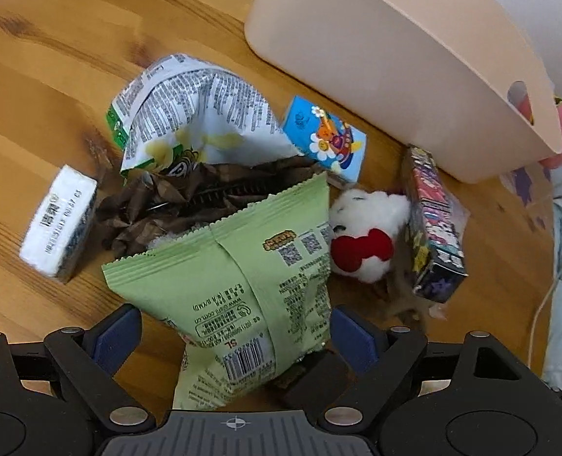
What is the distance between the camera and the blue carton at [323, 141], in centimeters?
24.1 cm.
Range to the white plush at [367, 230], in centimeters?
21.2 cm.
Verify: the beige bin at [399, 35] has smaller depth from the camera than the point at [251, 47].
Yep.
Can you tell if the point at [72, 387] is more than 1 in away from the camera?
Yep.
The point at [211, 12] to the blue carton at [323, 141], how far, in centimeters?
14.3 cm.
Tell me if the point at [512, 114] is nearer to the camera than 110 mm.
Nope.
